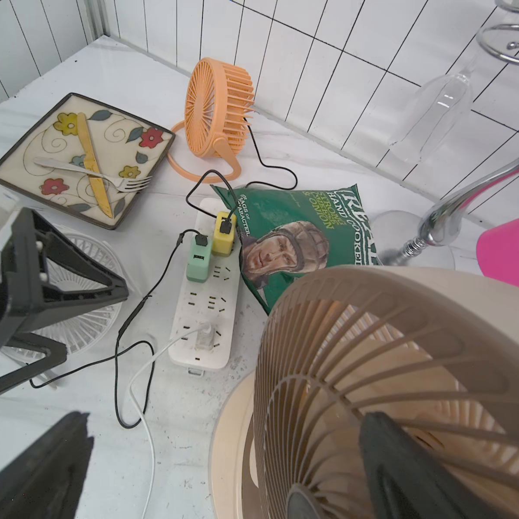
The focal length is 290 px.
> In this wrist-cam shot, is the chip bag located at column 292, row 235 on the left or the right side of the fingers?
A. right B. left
A. right
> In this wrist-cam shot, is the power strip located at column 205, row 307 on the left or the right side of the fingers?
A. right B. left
B. left
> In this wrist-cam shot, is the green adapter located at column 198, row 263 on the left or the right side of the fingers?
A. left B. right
A. left
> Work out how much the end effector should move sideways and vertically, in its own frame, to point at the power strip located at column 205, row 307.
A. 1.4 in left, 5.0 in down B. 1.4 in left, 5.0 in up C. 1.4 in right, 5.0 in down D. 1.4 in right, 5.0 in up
A. 1.4 in left, 5.0 in down
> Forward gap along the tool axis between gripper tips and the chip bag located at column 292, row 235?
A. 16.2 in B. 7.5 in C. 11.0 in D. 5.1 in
C. 11.0 in
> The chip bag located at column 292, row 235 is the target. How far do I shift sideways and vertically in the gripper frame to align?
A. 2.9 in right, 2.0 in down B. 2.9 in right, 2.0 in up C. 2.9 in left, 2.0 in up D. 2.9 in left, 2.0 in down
A. 2.9 in right, 2.0 in down
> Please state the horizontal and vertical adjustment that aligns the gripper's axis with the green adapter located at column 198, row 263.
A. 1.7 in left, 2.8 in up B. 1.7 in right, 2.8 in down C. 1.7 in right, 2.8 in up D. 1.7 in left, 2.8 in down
D. 1.7 in left, 2.8 in down
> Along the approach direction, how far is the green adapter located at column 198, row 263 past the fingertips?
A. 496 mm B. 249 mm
B. 249 mm
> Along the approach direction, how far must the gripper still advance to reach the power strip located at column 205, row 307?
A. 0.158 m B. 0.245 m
B. 0.245 m
